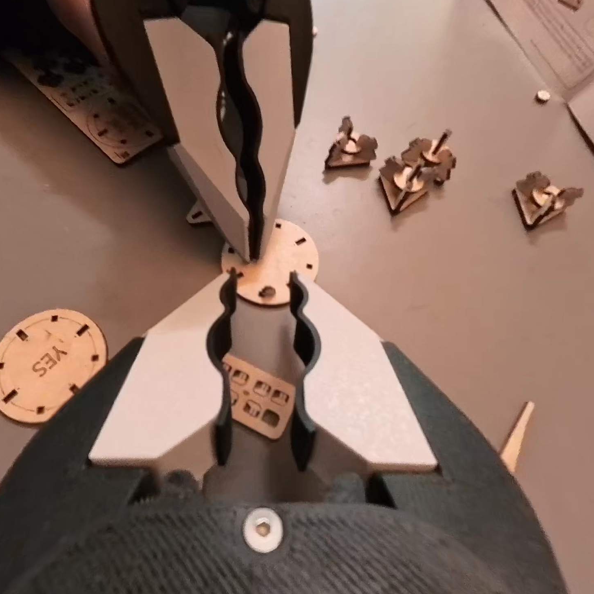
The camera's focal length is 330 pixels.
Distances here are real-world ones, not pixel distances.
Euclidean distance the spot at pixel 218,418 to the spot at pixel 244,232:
106 mm
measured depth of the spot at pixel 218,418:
69 mm
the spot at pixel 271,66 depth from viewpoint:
145 mm
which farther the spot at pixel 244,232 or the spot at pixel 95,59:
the spot at pixel 95,59
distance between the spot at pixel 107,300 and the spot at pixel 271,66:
134 mm
